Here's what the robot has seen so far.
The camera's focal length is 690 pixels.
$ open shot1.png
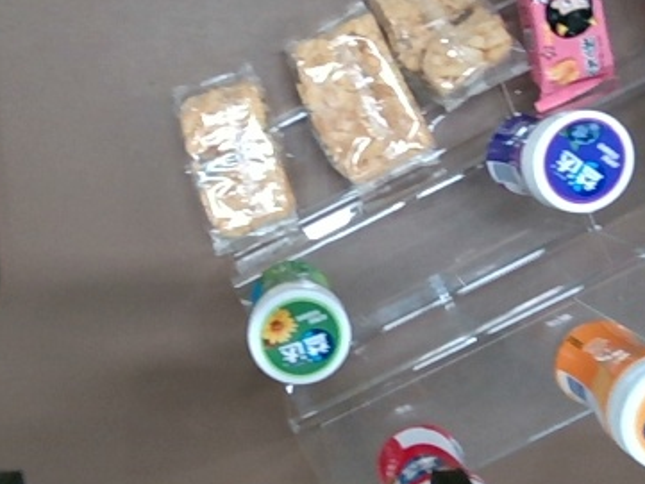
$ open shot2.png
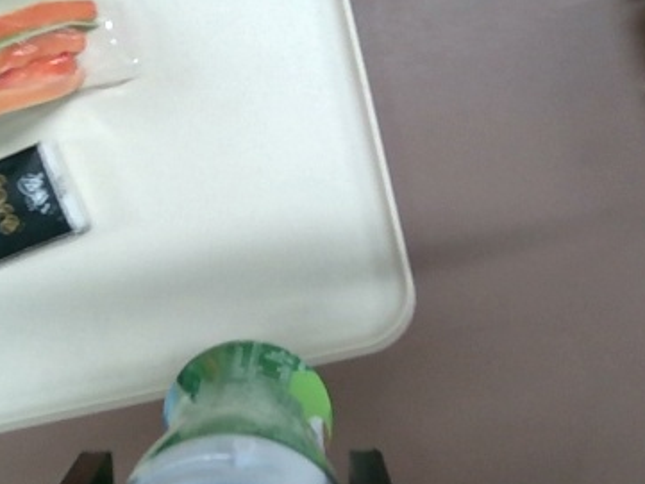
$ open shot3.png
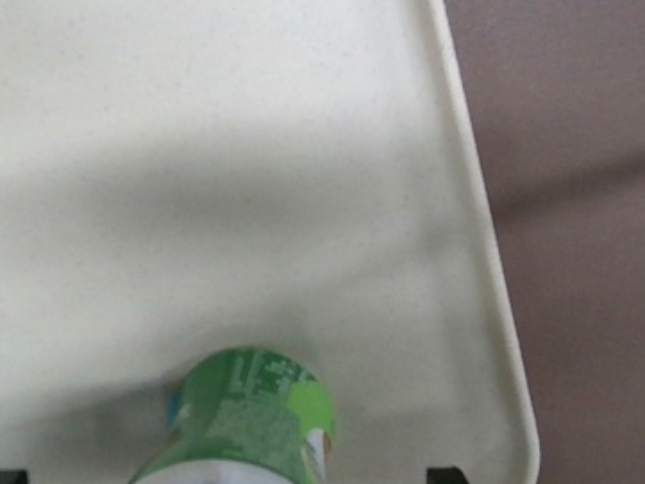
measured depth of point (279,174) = 19.6 cm.
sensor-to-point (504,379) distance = 21.0 cm.
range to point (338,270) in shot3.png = 20.2 cm.
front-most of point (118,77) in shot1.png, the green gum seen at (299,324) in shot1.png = The green gum seen at (299,324) in shot1.png.
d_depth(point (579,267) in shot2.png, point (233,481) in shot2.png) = 27.6 cm.
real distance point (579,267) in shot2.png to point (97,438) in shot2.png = 31.1 cm.
